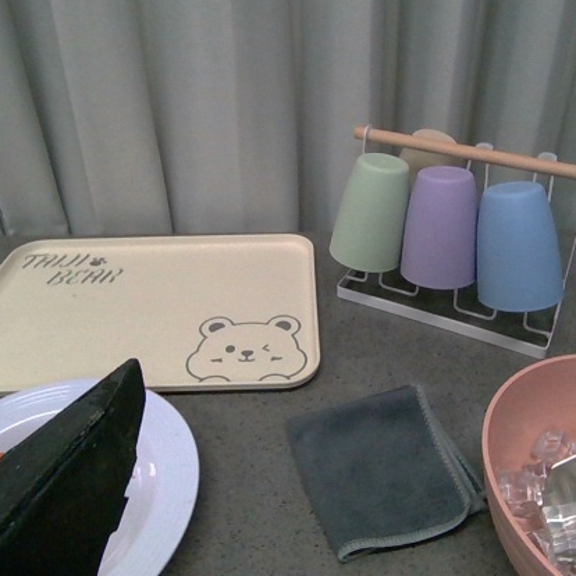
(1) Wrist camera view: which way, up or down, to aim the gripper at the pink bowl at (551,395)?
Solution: Down, in the camera frame.
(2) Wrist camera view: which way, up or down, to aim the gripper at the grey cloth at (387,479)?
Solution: Down, in the camera frame.
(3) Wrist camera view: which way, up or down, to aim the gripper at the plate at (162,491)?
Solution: Down, in the camera frame.
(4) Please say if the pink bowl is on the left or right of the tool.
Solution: Pretty sure it's right.
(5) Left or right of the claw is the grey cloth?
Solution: My answer: right.
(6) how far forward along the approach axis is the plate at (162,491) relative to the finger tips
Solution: Roughly 173 mm ahead of the tips.
